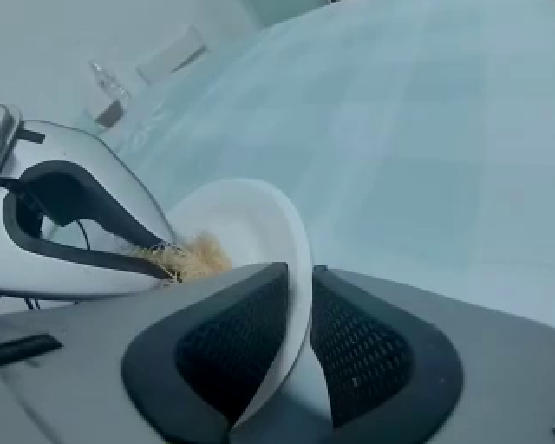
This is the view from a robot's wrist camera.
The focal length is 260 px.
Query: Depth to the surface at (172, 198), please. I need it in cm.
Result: Around 23.7cm.
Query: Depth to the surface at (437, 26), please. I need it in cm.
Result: I'd say 16.0cm.
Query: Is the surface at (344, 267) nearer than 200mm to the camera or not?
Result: Yes
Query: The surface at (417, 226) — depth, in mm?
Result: Roughly 107mm.
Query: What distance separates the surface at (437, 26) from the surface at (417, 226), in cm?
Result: They're about 19.3cm apart.
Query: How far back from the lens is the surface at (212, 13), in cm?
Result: It's 90.2cm away.
